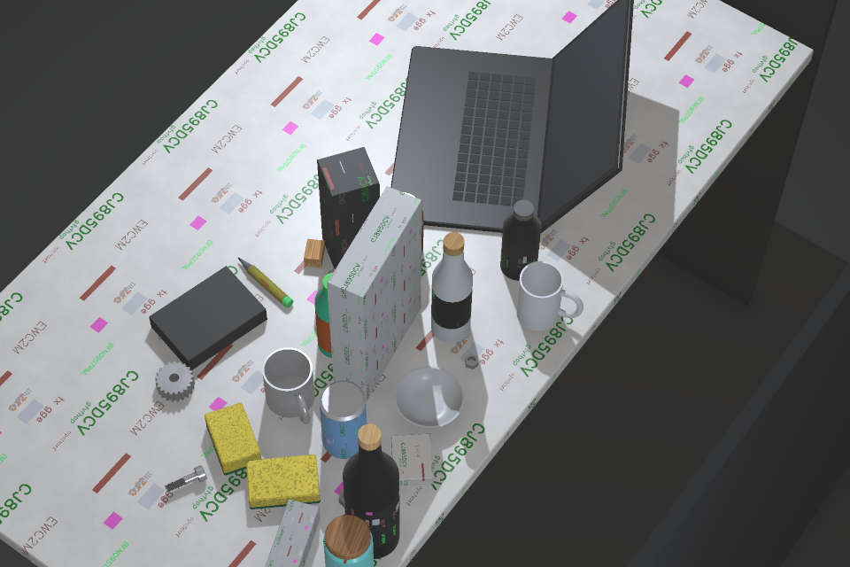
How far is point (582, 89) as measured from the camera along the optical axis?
298.3cm

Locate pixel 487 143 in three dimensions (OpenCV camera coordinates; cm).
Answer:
(10.1, -22.7, 303.2)

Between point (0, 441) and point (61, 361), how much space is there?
15.5 cm

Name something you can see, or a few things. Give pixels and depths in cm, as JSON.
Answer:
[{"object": "sponge", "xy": [282, 481], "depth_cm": 268.1}, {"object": "mug", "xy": [543, 297], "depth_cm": 277.7}]

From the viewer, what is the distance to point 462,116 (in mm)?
3062

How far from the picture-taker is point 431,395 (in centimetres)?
278.7

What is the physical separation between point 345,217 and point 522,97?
0.456m

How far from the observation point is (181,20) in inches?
166.58

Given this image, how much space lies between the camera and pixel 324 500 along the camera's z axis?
2.697m

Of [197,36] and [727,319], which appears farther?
[197,36]

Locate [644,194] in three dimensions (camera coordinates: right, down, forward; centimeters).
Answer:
(35.0, -14.2, 299.5)

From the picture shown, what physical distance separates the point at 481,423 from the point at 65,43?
1.835 metres

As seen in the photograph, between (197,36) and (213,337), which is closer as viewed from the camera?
(213,337)

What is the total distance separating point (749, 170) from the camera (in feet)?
11.496

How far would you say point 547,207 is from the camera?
2933 millimetres

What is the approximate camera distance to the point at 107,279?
289.9 cm

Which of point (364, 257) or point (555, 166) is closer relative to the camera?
point (364, 257)

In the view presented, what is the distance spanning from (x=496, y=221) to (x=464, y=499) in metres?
0.817
